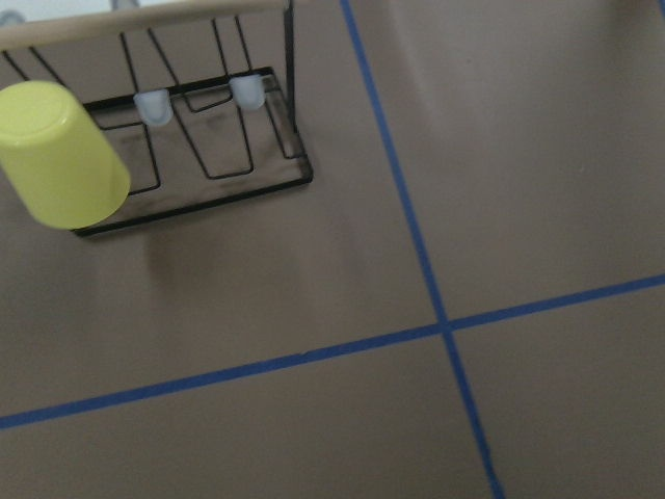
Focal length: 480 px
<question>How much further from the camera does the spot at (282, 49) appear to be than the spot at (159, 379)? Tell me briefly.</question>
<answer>10.8 cm farther.</answer>
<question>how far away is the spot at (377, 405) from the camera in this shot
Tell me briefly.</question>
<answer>Around 42.4 cm.</answer>
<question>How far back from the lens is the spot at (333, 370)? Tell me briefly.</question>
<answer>It's about 42.9 cm away.</answer>
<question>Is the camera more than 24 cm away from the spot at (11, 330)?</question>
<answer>Yes</answer>
